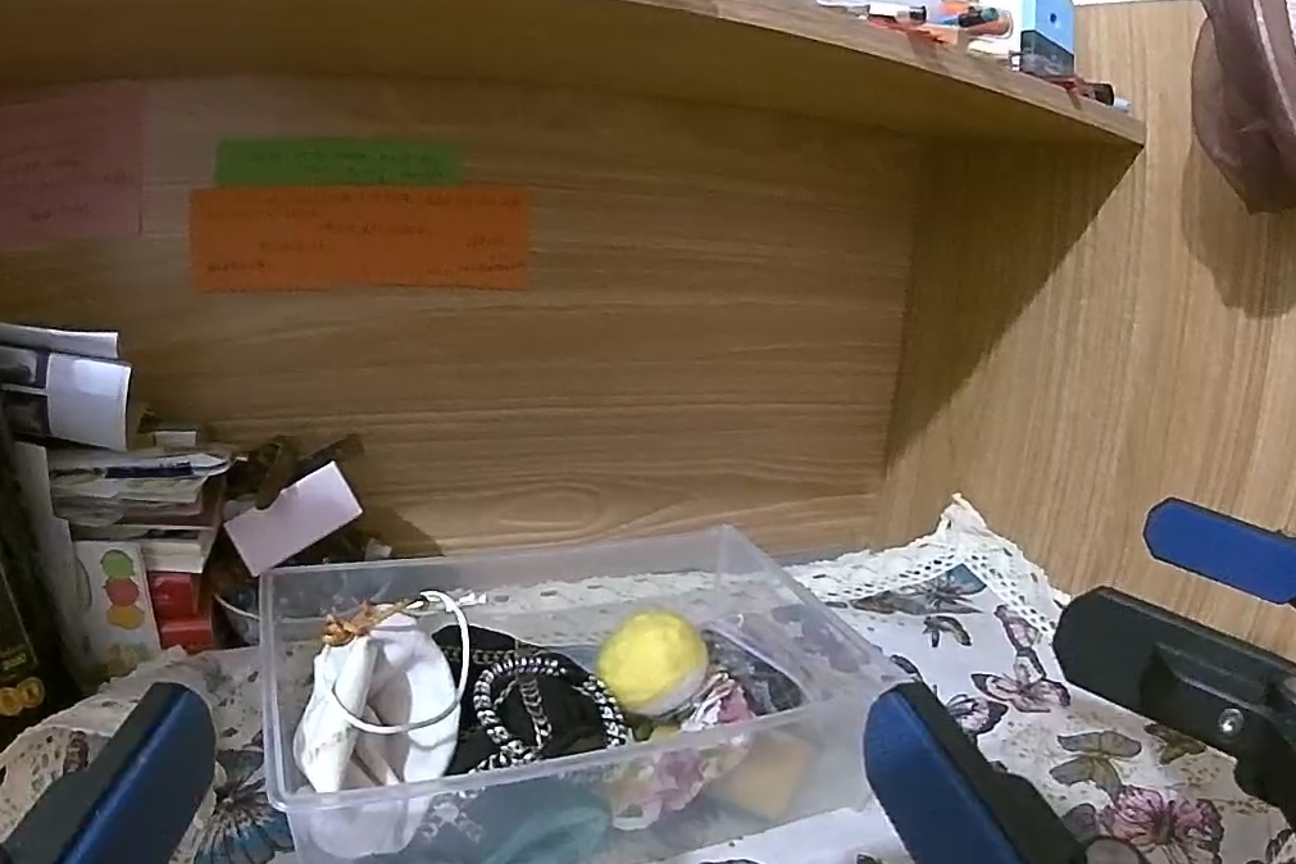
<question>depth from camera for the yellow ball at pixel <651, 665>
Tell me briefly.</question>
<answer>From the lens, the yellow ball at pixel <651, 665> is about 314 mm away.</answer>
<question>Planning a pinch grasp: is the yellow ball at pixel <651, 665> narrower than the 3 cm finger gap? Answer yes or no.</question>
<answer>no</answer>
